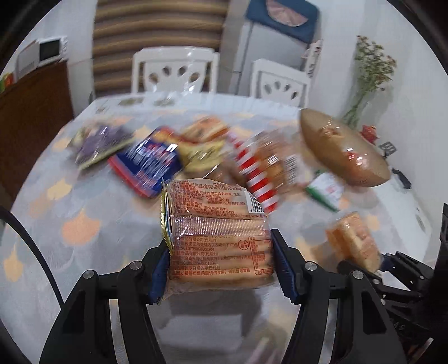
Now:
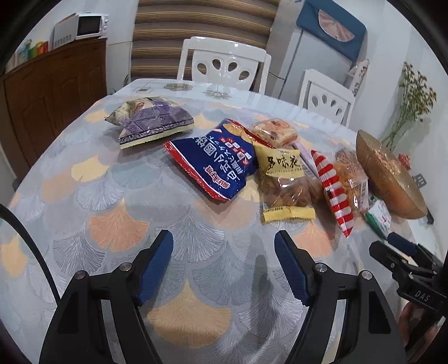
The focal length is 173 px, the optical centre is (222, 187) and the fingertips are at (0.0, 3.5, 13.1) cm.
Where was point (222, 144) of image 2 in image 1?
[149, 151]
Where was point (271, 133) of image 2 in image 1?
[200, 130]
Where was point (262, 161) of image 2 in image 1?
[183, 158]
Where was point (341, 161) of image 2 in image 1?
[259, 143]
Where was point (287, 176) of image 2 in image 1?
[204, 167]
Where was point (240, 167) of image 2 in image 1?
[164, 168]
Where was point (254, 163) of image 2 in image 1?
[178, 161]
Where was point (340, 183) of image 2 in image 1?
[257, 164]
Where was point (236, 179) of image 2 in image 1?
[160, 178]
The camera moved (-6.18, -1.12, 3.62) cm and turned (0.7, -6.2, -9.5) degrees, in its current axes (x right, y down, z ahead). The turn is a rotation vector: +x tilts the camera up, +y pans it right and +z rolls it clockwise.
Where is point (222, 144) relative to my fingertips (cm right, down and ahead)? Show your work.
Match in image 1: (149, 151)
Lens distortion: too large to triangulate
Estimated depth ≈ 17.2 cm
Right of the camera = (x − centre x) × depth / focal length = (222 − 222) × 17.2 / 173 = 0.0 cm
Down from the camera = (y − centre y) × depth / focal length = (144 − 187) × 17.2 / 173 = -4.3 cm
From the fingertips = (right, down, depth) − fingertips = (0.0, -4.3, 17.2) − (0.0, 3.5, 13.1) = (0.0, -7.8, 4.1) cm
Is that point where the fingertips would close? no
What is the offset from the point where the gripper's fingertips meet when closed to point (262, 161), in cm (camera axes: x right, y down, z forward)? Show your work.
Match in image 1: (183, 158)
Lens distortion: small
Corrected for the turn = (183, 158) rotated by (-0.7, 6.2, 9.5) degrees = (207, 156)
Disparity in x = 207 − 262 = -55 px
Pixels from centre = 207 − 222 = -15 px
Depth = (focal length × move right − pixels from centre × move ahead) / disparity = (173 × (-6.18) − (-15) × 3.62) / (-55) = (-1069.14 − (-54.3)) / (-55) = -1014.84 / (-55) = 18.5 cm
Right of the camera ≈ 4.4 cm
Down from the camera ≈ -2.9 cm
From the fingertips = (right, down, depth) − fingertips = (4.4, -2.9, 18.5) − (0.0, 3.5, 13.1) = (4.4, -6.4, 5.4) cm
Is that point where the fingertips would close? no
